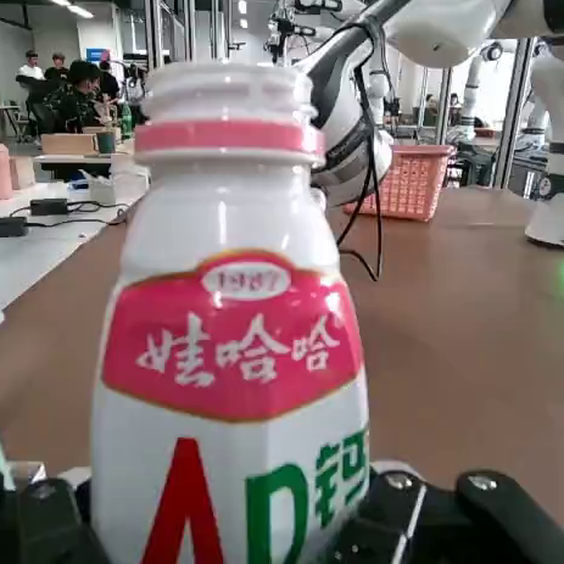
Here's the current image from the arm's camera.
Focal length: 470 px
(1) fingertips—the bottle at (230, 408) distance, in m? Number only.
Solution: 0.081
